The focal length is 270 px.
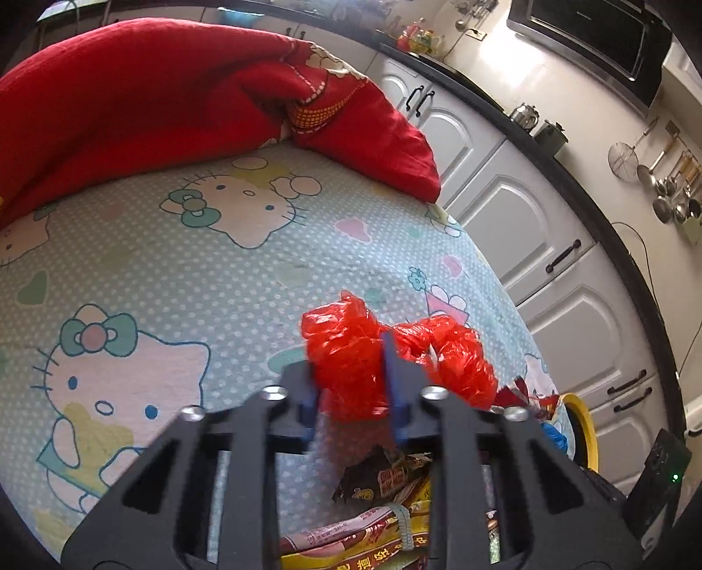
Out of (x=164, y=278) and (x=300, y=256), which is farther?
(x=300, y=256)

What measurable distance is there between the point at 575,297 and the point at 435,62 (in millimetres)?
1008

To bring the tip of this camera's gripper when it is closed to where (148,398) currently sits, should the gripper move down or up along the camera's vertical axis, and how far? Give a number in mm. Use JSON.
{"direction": "down", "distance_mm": 22}

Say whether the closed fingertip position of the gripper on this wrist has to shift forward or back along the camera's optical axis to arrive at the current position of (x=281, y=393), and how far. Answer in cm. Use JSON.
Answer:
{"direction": "back", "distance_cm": 5.2}

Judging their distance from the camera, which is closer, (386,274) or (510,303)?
(386,274)

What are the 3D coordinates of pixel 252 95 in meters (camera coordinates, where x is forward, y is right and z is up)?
(0.188, -0.087, 0.163)

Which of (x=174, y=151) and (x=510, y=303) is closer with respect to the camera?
(x=174, y=151)

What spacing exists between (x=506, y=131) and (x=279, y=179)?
72.4 centimetres

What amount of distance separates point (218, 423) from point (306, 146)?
0.280 metres

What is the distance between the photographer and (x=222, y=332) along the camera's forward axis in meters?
0.131

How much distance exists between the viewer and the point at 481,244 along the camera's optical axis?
2.485 feet

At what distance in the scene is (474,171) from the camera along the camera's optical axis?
743 mm

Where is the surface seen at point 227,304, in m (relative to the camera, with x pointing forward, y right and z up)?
(0.141, -0.069, -0.014)

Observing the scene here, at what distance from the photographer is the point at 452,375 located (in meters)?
0.121

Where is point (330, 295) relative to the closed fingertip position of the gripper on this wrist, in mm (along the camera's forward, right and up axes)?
(48, -13, 24)

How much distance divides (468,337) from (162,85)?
27.2cm

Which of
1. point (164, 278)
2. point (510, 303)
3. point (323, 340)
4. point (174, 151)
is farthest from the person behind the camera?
point (510, 303)

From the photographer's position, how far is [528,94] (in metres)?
0.900

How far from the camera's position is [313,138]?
26.3 cm

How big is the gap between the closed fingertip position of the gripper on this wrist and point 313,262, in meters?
0.077

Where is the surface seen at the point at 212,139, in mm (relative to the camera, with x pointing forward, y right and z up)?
(184, -116, 117)

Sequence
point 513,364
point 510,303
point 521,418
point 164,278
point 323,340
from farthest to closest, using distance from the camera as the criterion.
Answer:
point 510,303 → point 513,364 → point 164,278 → point 323,340 → point 521,418

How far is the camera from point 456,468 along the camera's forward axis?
0.047 meters

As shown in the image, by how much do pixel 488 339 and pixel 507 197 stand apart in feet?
2.009

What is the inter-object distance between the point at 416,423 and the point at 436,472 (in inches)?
0.69

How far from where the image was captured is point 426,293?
0.226m

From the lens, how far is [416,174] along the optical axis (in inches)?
11.46
